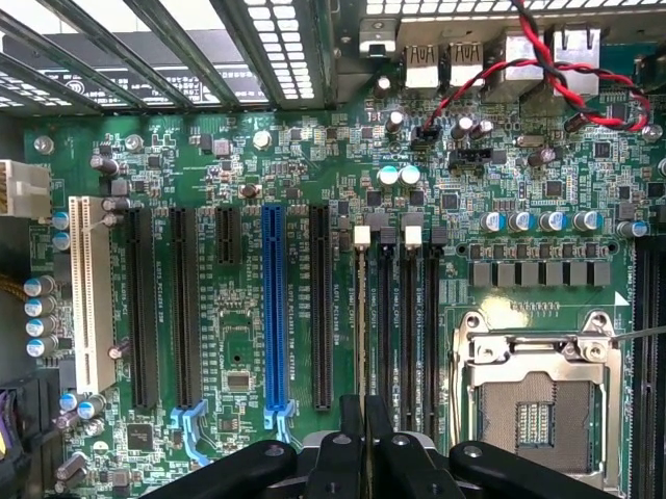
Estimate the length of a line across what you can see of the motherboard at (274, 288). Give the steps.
True span ≈ 27.1 cm
Opposite edges: (53, 289), (655, 288)
Span in the image = √((655 - 53)² + (289 - 288)²) = 602 px
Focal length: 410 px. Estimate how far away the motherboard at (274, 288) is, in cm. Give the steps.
Depth = focal length · true span / span in the image = 410 · 27.1 / 602 = 18.5 cm
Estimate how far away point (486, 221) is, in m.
0.17
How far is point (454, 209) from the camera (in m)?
0.18
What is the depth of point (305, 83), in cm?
15.2
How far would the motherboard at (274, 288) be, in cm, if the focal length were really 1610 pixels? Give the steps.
Depth = focal length · true span / span in the image = 1610 · 27.1 / 602 = 72.5 cm
